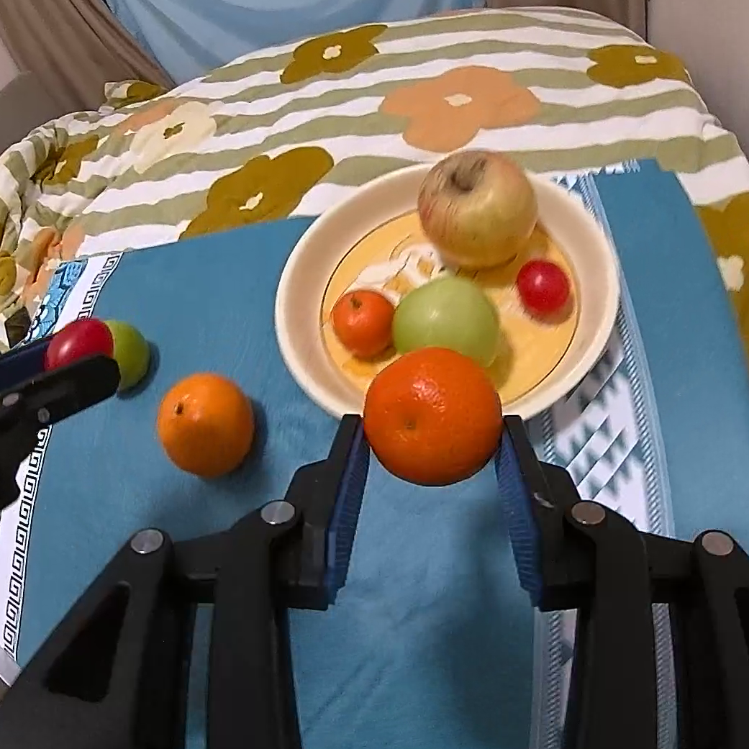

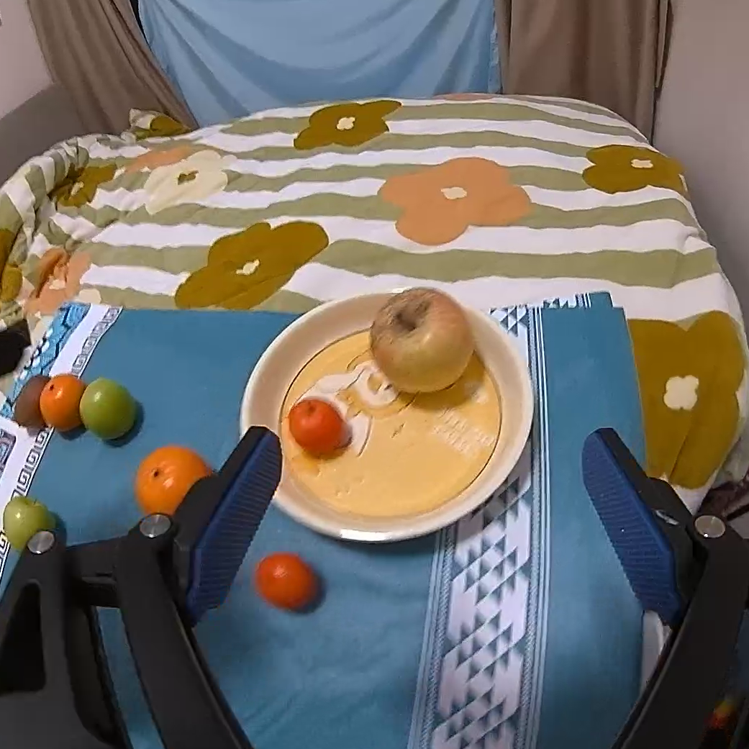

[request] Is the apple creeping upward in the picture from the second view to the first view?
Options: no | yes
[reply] yes
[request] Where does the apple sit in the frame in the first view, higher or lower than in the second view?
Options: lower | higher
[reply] higher
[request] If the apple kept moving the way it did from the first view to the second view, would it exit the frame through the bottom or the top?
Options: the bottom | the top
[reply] the bottom
